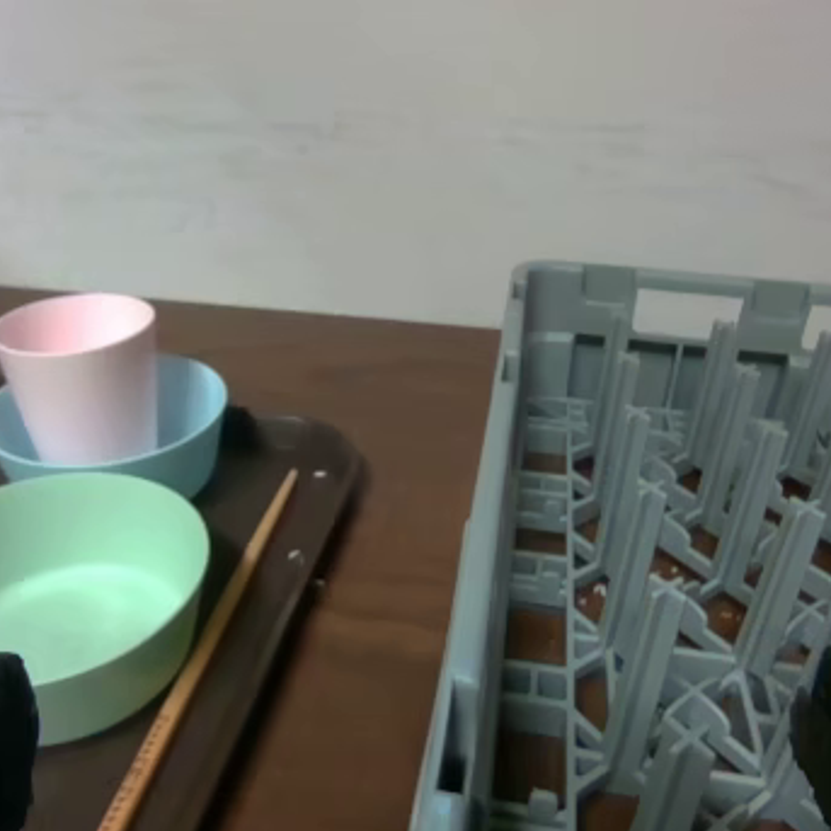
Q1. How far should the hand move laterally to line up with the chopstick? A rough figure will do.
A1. 9cm left.

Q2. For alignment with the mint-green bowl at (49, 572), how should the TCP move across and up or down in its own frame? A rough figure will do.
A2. 16cm left, 12cm down.

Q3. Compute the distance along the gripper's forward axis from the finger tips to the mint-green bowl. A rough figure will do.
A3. 21cm.

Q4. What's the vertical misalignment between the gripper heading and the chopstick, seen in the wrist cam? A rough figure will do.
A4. 14cm down.

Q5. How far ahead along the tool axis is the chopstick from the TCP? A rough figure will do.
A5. 13cm.

